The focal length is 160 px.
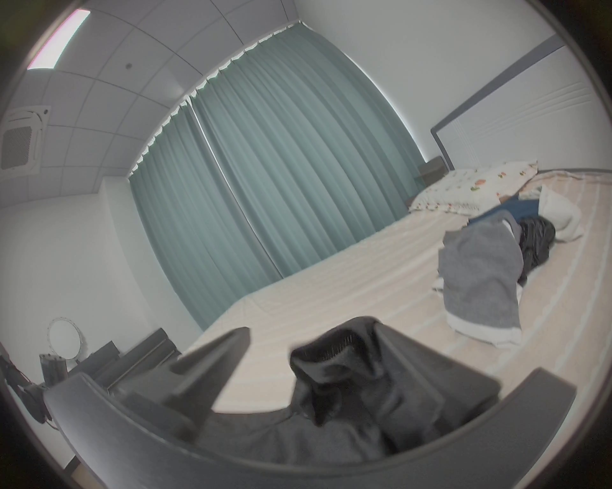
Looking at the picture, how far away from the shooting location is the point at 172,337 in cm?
161.5

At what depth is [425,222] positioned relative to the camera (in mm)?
711

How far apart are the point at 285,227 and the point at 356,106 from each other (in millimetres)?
1305

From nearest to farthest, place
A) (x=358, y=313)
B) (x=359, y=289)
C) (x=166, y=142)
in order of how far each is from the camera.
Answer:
(x=358, y=313)
(x=359, y=289)
(x=166, y=142)

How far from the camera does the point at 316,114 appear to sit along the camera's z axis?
1.249 meters

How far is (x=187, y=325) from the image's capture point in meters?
1.887

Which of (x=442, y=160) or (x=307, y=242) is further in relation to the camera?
(x=307, y=242)

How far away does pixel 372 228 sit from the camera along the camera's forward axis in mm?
1398

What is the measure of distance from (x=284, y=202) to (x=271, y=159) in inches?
16.61

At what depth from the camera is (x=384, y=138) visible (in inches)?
47.92

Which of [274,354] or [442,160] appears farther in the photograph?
[442,160]

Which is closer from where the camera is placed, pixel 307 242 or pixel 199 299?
pixel 307 242

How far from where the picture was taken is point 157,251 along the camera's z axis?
6.112 feet

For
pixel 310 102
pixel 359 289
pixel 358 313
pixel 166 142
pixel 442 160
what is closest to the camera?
pixel 358 313

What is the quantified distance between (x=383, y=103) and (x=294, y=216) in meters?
1.356

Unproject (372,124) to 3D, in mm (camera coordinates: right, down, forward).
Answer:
(593, -1065, 1203)

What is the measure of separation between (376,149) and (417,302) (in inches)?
54.66

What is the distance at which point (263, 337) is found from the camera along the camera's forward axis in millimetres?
552

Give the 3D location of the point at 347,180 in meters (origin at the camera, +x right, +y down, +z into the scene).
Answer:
(0.365, -0.556, 1.346)

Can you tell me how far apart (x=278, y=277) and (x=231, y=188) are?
1.015 metres

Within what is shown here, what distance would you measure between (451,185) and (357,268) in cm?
66.2

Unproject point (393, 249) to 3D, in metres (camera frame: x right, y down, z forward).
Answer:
(0.384, 0.021, 0.664)

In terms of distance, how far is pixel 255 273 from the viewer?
1.676m
